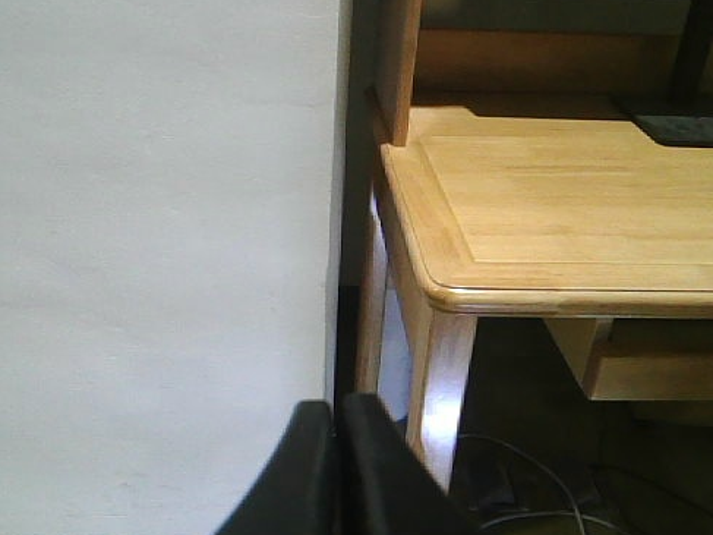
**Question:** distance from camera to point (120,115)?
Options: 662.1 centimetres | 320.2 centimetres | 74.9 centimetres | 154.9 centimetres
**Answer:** 74.9 centimetres

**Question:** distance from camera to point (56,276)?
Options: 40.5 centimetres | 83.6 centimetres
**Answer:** 83.6 centimetres

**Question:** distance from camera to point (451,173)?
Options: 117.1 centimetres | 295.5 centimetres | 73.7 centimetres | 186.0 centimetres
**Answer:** 73.7 centimetres

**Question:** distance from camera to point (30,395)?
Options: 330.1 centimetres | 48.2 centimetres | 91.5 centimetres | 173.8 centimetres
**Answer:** 91.5 centimetres

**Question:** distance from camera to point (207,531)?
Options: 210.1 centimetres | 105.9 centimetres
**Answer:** 105.9 centimetres

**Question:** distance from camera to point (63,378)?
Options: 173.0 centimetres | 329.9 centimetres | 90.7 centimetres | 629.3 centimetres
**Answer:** 90.7 centimetres

